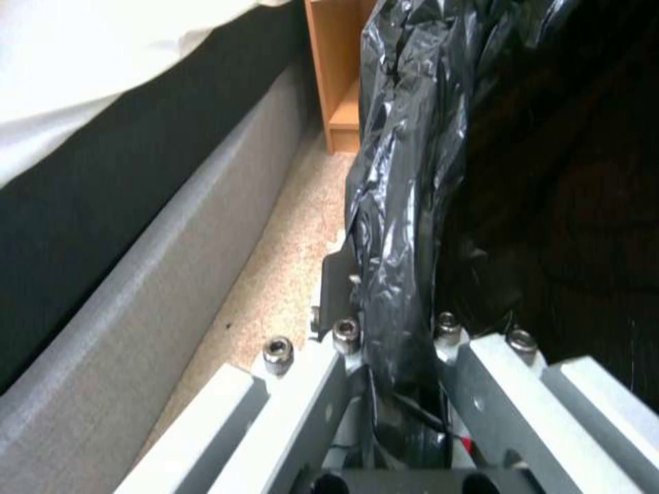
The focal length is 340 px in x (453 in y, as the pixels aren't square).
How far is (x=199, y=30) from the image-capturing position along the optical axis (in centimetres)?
45.8

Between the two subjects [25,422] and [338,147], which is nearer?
[25,422]

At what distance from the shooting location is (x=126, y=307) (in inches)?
16.46

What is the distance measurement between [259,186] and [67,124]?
359 mm

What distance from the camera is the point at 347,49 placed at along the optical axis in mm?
823

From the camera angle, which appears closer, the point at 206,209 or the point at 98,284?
the point at 98,284

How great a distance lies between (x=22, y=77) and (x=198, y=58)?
21.8cm

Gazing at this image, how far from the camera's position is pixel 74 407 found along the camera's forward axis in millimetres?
378

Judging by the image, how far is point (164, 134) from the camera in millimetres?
457

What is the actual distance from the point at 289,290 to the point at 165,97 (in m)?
0.302

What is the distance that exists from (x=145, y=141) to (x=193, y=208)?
3.89 inches

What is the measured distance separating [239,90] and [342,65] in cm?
33.0

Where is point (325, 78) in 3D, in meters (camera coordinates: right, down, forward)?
(-0.006, -0.289, 0.752)

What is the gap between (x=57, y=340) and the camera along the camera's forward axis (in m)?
0.378

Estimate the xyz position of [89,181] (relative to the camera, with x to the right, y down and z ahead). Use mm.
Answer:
(-273, -58, 378)

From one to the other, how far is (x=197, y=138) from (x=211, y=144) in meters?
0.033

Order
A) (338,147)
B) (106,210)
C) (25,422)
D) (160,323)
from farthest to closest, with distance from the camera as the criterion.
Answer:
(338,147) → (160,323) → (106,210) → (25,422)

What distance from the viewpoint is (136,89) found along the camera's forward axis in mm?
405

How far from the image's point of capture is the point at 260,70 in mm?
618

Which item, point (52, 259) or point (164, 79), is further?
point (164, 79)

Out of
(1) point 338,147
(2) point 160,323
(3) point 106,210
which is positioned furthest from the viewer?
(1) point 338,147

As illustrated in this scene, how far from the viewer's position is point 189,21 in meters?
0.446

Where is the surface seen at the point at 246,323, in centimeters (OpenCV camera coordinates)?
(-13.9, 9.6, 57.0)
